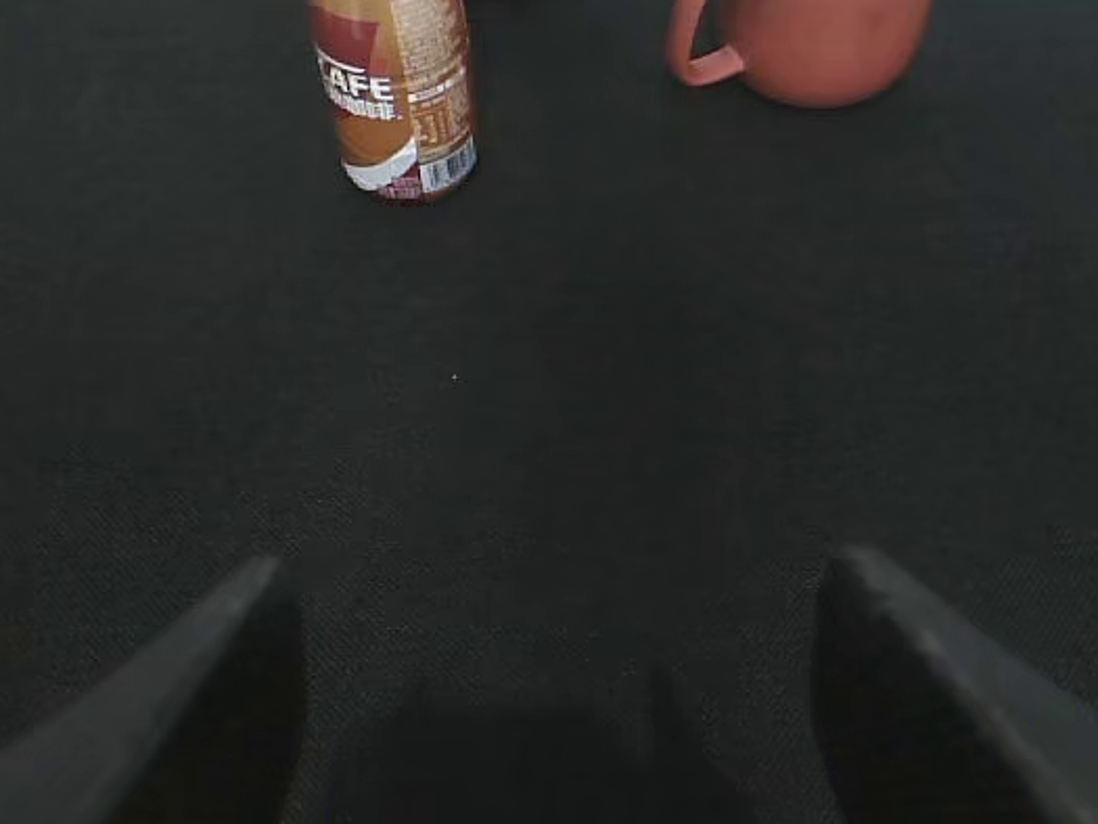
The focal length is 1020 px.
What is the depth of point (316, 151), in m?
0.41
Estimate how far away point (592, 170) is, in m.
0.40
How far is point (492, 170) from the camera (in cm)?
40.1
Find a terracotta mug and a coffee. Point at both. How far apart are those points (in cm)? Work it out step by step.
Terracotta mug: at (820, 19), depth: about 39.0 cm
Coffee: at (392, 82), depth: about 35.7 cm
Difference in the image plane: about 16.0 cm
Depth difference = 39.0 - 35.7 = 3.3 cm
Distance = sqrt(difference in the image plane^2 + depth difference^2) = sqrt(16.0^2 + 3.3^2) = 16.3 cm
